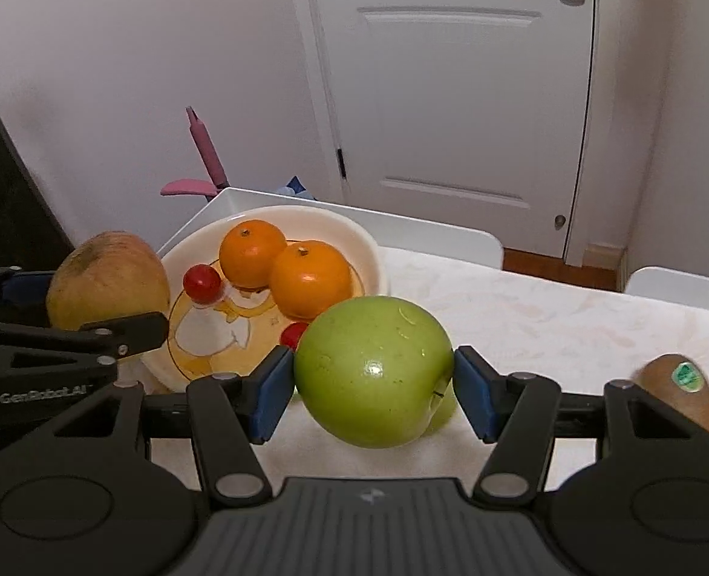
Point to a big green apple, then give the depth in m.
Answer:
(374, 373), 0.122 m

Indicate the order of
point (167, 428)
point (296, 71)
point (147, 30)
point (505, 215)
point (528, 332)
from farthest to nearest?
point (505, 215)
point (296, 71)
point (147, 30)
point (528, 332)
point (167, 428)

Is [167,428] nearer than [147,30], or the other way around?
[167,428]

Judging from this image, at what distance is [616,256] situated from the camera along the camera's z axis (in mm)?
1253

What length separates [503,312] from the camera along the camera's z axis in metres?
0.326

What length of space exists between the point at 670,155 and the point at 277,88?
1030 mm

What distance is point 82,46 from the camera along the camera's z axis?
622 mm

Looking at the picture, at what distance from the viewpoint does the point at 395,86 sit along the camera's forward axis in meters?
1.192

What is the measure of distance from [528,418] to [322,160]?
1.477 meters

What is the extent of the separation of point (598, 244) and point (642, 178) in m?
0.278

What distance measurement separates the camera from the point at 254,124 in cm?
113.6

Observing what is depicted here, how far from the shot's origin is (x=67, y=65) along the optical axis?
0.610m

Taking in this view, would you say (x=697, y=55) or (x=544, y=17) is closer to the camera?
(x=697, y=55)

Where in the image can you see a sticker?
(688, 376)

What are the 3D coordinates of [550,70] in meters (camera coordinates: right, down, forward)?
(0.490, -0.539, 0.960)

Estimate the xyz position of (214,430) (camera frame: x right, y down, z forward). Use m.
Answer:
(-0.025, 0.026, 0.076)

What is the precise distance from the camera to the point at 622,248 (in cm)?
122.6

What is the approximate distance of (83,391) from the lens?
0.137 m

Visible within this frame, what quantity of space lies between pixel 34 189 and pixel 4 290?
378mm
